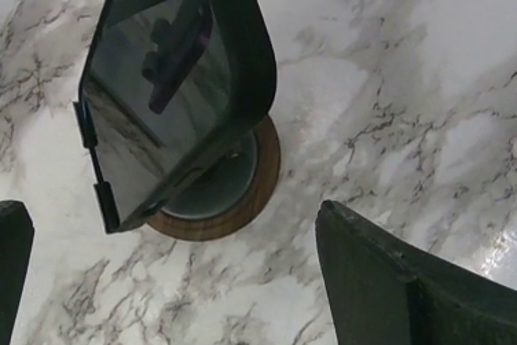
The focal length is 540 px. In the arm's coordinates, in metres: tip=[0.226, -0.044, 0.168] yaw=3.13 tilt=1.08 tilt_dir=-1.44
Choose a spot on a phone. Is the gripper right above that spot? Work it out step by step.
Phone: pixel (179, 70)
Where the gripper would land: (259, 233)
Error right in the image: about 0.006 m (measured parallel to the ground, though from here the point appears left of the landing spot)
Error up in the image: about 0.039 m
Image right, in the arm's axes = (cos(yaw), sin(yaw)) = (cos(3.13), sin(3.13)) = (-1.000, 0.012)
Image up, in the arm's axes = (-sin(yaw), cos(yaw)) = (-0.012, -1.000)
Move = error right * image right + error up * image up = 0.006 * (-1.000, 0.012) + 0.039 * (-0.012, -1.000) = (-0.006, -0.039) m
Goal = tip + move = (0.226, -0.044) + (-0.006, -0.039) = (0.220, -0.083) m
Length of the move = sqrt((-0.006)^2 + (-0.039)^2) = 0.039 m
Lined up (within 0.02 m)? 0.039 >= 0.02, so no
